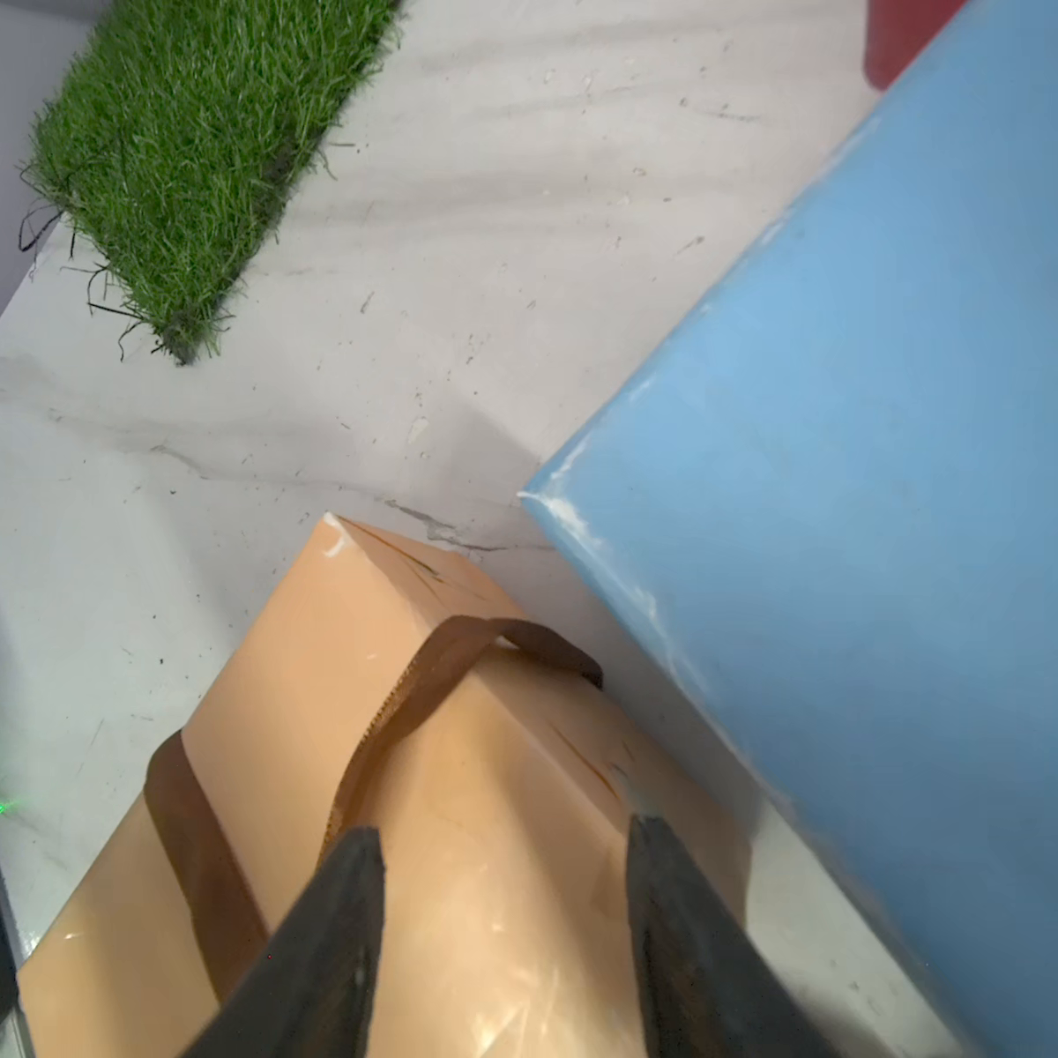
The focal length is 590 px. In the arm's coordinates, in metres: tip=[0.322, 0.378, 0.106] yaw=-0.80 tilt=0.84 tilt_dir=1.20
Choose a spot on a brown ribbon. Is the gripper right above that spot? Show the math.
Brown ribbon: pixel (228, 923)
Where the gripper would land: (549, 829)
Gap right in the picture ≈ -0.083 m
Gap up in the picture ≈ -0.027 m
Picture right, in the arm's axes = (cos(yaw), sin(yaw)) = (cos(-0.80), sin(-0.80)) = (0.697, -0.717)
Picture up, in the arm's axes = (-sin(yaw), cos(yaw)) = (0.717, 0.697)
Move = gap right × picture right + gap up × picture up = -0.083 × (0.697, -0.717) + (-0.027) × (0.717, 0.697) = (-0.077, 0.041) m
Target = tip + move = (0.322, 0.378) + (-0.077, 0.041) = (0.245, 0.419) m
Distance to move = √((-0.077)² + 0.041²) = 0.087 m
Lined up (within 0.02 m)? 0.087 ≥ 0.02, so no
